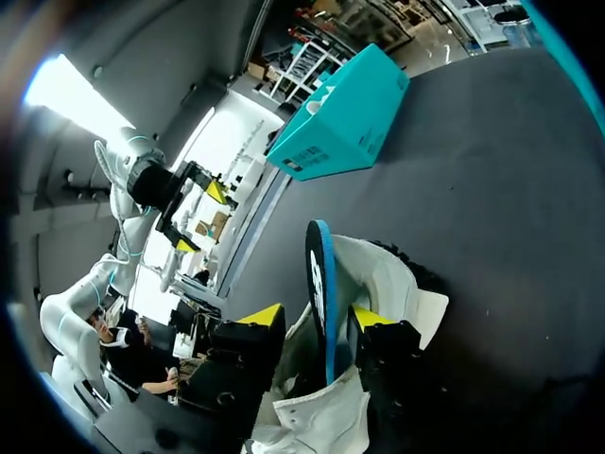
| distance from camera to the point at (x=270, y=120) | 164.7 in |
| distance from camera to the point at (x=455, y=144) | 7.7 in |
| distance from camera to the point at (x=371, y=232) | 10.5 in |
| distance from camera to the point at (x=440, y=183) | 7.9 in |
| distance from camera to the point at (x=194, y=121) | 134.5 in |
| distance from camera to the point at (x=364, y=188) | 12.9 in |
